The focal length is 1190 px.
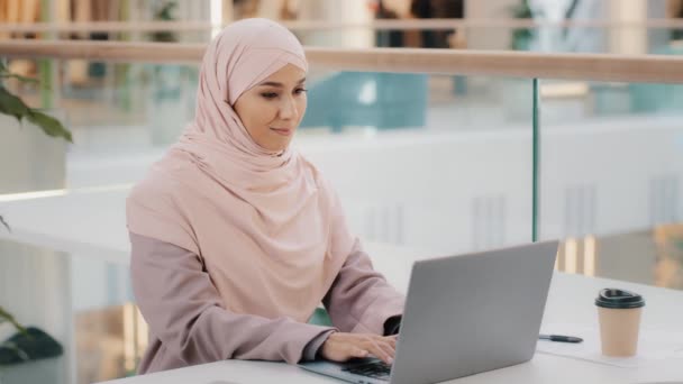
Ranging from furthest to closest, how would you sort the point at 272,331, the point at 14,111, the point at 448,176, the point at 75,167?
the point at 448,176, the point at 75,167, the point at 14,111, the point at 272,331

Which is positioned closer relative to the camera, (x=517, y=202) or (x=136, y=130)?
(x=517, y=202)

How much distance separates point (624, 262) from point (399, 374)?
173 inches

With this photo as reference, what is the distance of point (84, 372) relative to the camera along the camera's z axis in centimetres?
444

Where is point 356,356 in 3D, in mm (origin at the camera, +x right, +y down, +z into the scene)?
(21, 233, 1683)

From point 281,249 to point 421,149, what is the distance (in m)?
4.03

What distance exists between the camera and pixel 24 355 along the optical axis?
4.05 metres

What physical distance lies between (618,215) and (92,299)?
4511 mm

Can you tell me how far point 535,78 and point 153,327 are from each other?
4.03ft

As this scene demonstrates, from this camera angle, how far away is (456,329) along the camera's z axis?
1.58m

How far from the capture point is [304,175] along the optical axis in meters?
2.12

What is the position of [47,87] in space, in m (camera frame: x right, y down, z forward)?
(-1.08, -0.39, 4.36)

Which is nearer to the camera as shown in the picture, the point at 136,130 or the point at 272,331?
the point at 272,331

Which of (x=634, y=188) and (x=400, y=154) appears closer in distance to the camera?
(x=400, y=154)

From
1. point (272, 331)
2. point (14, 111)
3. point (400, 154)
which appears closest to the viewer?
point (272, 331)

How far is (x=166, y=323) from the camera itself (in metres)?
1.86

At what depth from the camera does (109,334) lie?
497 cm

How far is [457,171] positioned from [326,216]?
4.75 m

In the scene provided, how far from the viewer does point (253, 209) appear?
78.0 inches

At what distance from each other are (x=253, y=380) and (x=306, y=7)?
10.0 meters

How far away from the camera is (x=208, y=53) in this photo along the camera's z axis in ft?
6.63

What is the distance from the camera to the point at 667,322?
212 centimetres

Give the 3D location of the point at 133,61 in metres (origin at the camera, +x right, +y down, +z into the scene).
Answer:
(-0.70, -0.44, 3.98)
